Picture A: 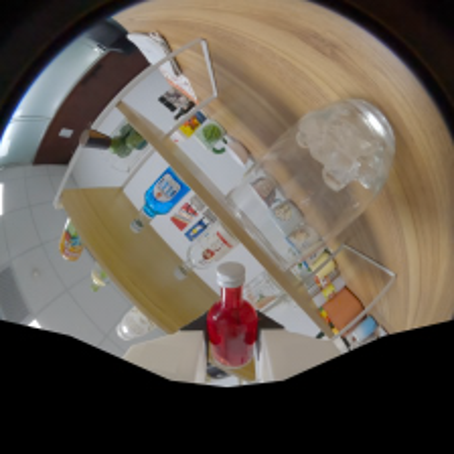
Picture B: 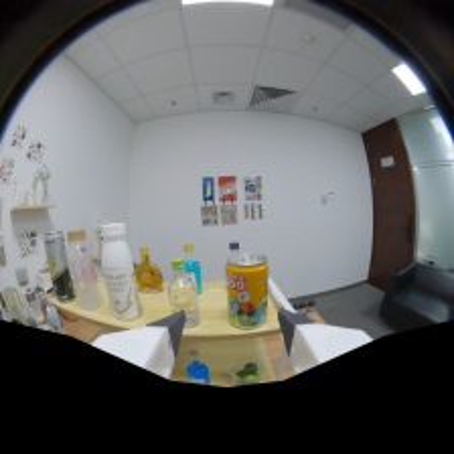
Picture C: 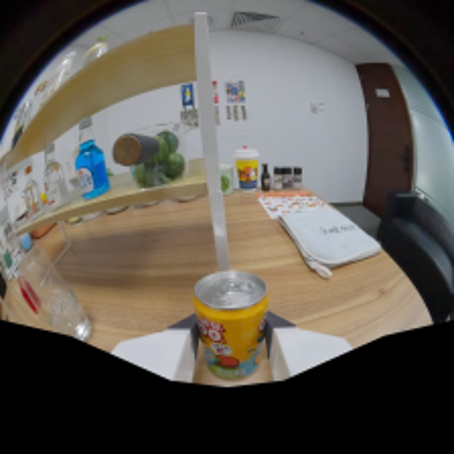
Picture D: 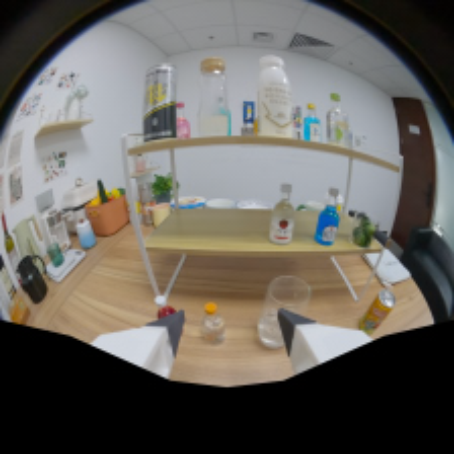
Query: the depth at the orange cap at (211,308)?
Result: The orange cap at (211,308) sits about 0.243 m away.
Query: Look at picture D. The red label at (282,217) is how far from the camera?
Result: Roughly 0.263 m from the viewpoint.
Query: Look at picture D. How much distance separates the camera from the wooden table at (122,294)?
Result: The depth is 0.372 m.
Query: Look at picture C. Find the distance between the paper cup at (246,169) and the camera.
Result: 0.556 m from the camera.
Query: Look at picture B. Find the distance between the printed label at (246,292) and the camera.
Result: The camera is 0.202 m from the printed label at (246,292).
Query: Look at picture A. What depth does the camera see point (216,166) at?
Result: Depth: 1.905 m.
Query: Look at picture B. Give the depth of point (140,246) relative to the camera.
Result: The depth is 2.003 m.
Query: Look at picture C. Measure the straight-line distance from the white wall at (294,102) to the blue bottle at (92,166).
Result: Somewhere around 2.177 m.
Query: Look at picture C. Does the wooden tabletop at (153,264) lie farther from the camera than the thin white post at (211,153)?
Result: yes
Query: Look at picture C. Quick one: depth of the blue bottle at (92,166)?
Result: Estimated at 0.138 m.
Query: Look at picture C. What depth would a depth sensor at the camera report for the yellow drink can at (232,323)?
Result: It's roughly 0.091 m from the lens.
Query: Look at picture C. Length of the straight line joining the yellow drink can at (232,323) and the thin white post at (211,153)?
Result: ~0.119 m
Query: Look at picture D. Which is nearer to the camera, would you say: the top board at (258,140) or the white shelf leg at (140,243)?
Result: The closer one is the top board.
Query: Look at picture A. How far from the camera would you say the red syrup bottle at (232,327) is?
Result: Somewhere near 0.096 m.
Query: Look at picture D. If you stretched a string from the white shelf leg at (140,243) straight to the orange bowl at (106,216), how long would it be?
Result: My estimate is 0.490 m.
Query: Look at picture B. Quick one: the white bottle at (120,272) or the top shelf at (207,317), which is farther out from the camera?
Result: It would be the top shelf.
